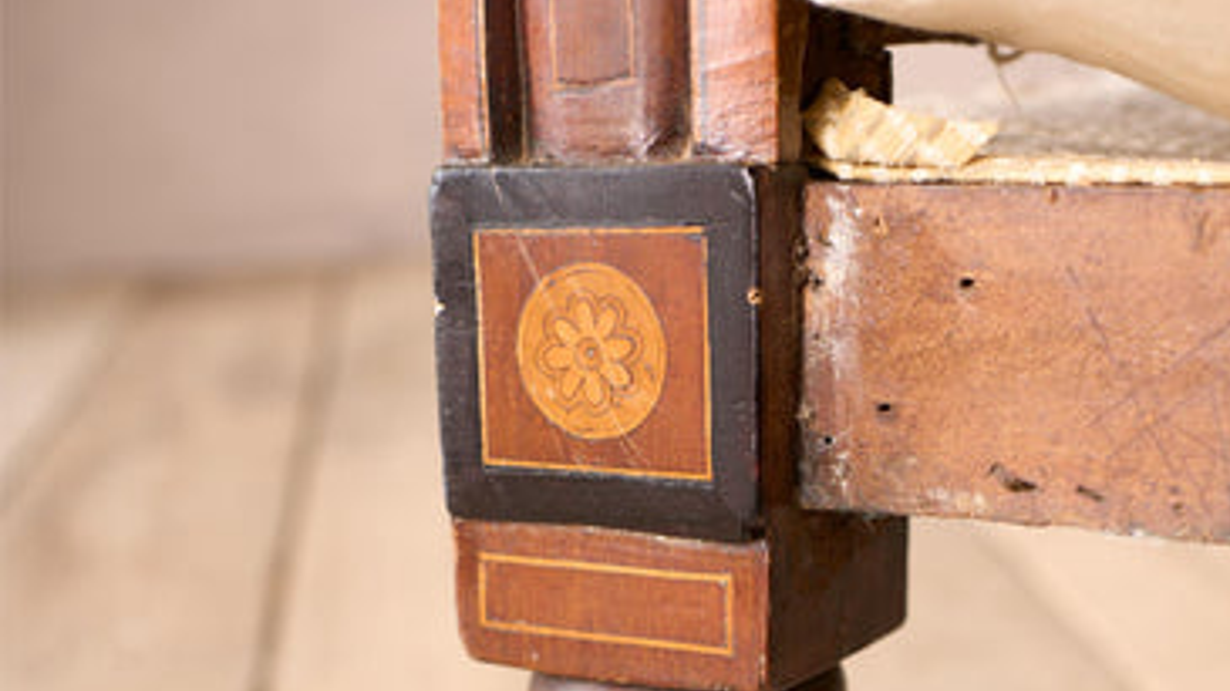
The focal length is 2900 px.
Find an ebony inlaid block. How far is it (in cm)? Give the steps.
Pixel: (604, 345)
Edges: (554, 170), (658, 530)
Apparent span = sqrt((658 - 554)**2 + (530 - 170)**2) = 375 px
Real span ~ 7.8 cm
Depth = focal length * real span / apparent span = 2900 * 7.8 / 375 = 60.3 cm
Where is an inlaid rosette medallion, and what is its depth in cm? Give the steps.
Pixel: (591, 352)
Edges: (574, 264), (611, 436)
Apparent span = sqrt((611 - 574)**2 + (436 - 264)**2) = 176 px
Real span ~ 3.7 cm
Depth = focal length * real span / apparent span = 2900 * 3.7 / 176 = 61.0 cm
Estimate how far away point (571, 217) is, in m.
0.599
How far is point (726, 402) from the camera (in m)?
0.590
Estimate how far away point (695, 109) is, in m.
0.586
